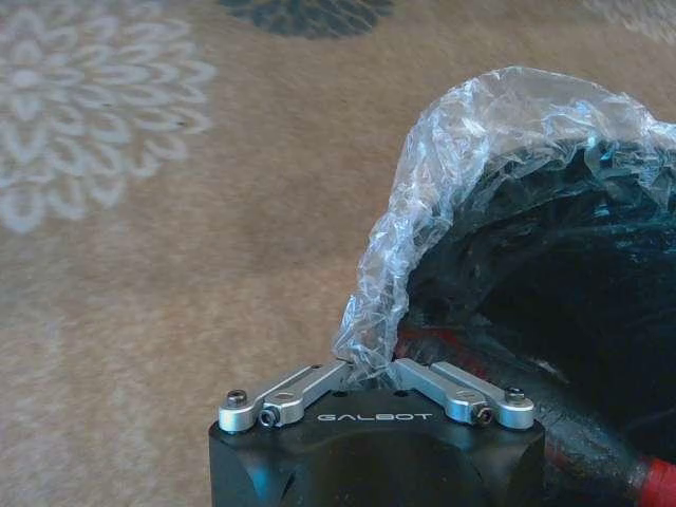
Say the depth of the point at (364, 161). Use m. 0.572m
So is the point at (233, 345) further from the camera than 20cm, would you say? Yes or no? yes
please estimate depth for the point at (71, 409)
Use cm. 37.3cm
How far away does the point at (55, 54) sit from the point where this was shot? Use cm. 54.6cm
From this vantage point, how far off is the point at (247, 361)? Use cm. 42.4cm
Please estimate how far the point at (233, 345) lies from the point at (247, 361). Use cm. 2.2cm
